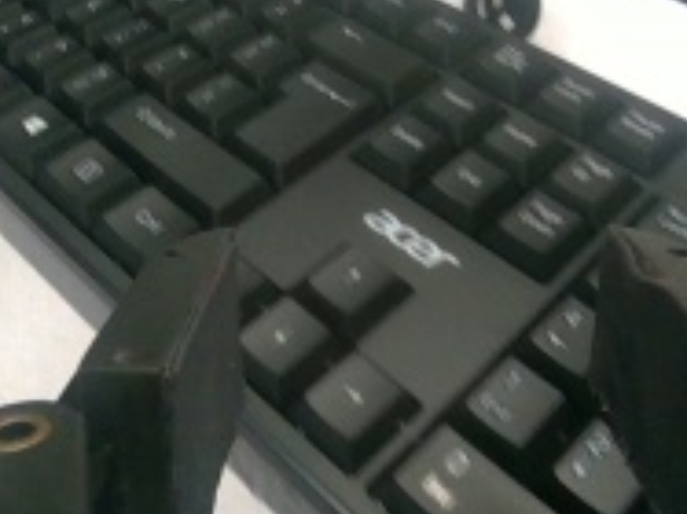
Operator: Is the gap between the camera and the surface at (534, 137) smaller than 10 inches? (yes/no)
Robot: Yes.
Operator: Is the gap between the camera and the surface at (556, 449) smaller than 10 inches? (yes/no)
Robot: Yes.
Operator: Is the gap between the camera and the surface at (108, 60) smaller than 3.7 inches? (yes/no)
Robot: No.
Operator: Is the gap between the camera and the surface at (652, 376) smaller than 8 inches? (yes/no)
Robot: Yes.
